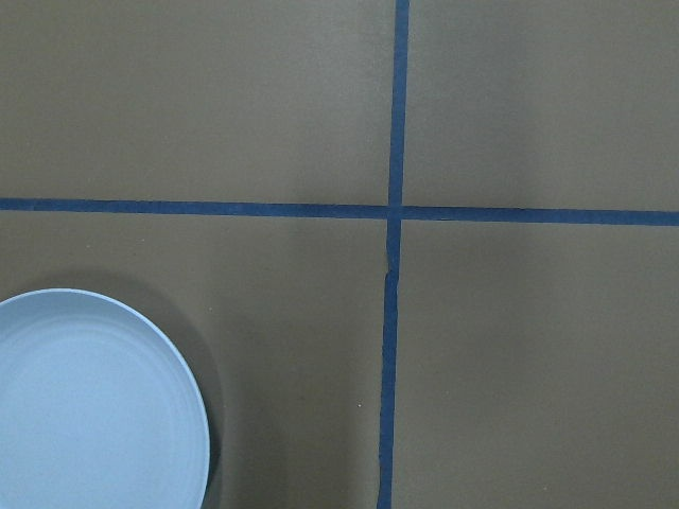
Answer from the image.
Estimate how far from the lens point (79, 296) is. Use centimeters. Roughly 36.1cm from the viewpoint.
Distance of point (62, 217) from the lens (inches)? Somewhere near 15.5in.
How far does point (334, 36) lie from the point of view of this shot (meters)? The depth is 0.380m.
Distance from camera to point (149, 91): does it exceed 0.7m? nope
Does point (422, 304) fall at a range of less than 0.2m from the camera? nope
